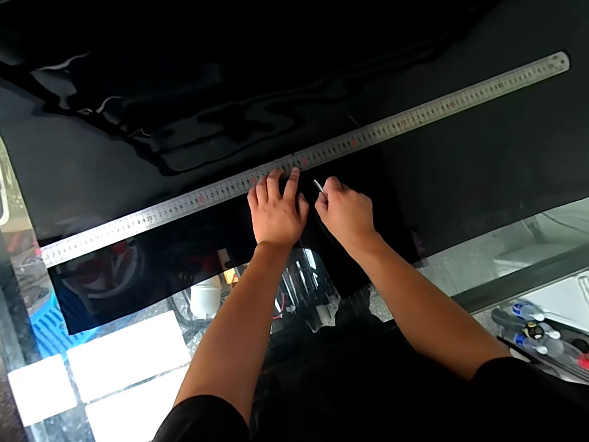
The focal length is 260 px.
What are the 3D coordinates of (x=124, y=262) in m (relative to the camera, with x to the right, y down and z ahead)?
(-0.620, 0.150, 0.954)

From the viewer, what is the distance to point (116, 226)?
46.8 centimetres

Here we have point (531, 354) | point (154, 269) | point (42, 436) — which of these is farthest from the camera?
point (531, 354)

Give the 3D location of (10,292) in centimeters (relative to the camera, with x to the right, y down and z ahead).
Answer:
(-50.3, 12.6, 46.3)

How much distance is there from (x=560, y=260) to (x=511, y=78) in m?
0.355

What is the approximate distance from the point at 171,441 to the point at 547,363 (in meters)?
1.478

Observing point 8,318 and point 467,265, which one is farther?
point 467,265

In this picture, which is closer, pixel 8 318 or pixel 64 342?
pixel 8 318

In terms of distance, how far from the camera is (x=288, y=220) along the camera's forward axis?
43.9 centimetres

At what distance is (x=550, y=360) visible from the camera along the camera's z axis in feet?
3.522

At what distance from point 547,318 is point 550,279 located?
93.4cm

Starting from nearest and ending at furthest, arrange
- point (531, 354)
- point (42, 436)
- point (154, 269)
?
point (42, 436)
point (154, 269)
point (531, 354)

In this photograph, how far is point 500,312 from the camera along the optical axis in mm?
1280

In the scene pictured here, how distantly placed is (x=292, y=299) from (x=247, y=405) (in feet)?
2.753

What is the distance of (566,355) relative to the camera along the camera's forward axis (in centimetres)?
106.3

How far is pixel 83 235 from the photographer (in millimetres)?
471

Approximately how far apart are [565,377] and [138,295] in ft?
5.528

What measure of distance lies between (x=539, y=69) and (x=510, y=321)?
116.0 centimetres

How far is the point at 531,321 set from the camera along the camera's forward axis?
3.687 feet

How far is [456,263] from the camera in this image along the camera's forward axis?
132.4cm

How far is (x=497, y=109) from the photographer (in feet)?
2.890

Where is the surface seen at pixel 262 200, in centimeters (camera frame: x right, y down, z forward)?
(-5.5, -3.5, 44.6)

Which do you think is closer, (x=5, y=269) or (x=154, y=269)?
(x=5, y=269)
